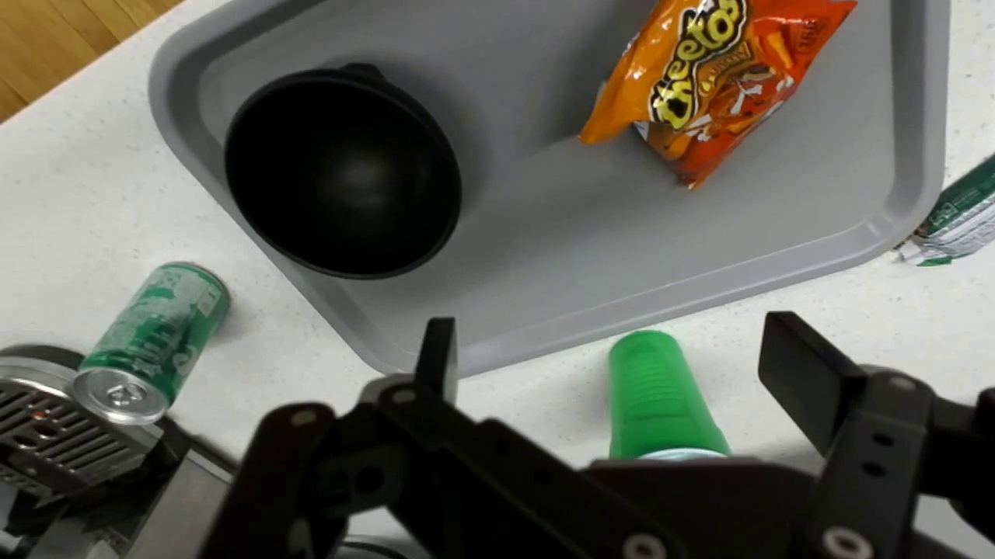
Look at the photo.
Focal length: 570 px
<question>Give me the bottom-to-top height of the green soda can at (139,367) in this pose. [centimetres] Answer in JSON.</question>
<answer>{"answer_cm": 10.5}</answer>
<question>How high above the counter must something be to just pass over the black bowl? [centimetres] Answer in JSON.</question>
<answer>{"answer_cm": 6.3}</answer>
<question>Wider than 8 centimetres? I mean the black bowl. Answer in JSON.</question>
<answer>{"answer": true}</answer>
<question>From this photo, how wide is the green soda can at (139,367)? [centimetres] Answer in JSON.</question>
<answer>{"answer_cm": 5.7}</answer>
